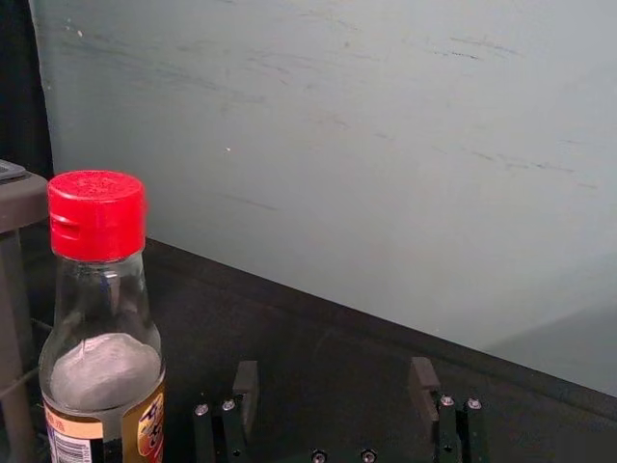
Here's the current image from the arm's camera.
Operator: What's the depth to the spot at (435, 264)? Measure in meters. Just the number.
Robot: 0.664
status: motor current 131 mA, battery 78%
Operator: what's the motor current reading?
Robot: 131 mA
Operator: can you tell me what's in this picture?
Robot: a clear bottle with a red cap and some white stuff inside stands on a dark surface by a scuffed grey wall, with gripper fingers at the bottom and part of a grey object at the left edge.
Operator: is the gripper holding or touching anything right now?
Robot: no, the gripper is open and empty.
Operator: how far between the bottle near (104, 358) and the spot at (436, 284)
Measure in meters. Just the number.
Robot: 0.620
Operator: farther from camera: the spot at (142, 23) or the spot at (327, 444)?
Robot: spot at (142, 23)
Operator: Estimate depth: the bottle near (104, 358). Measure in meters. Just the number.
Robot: 0.140
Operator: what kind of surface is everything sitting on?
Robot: a dark, black surface
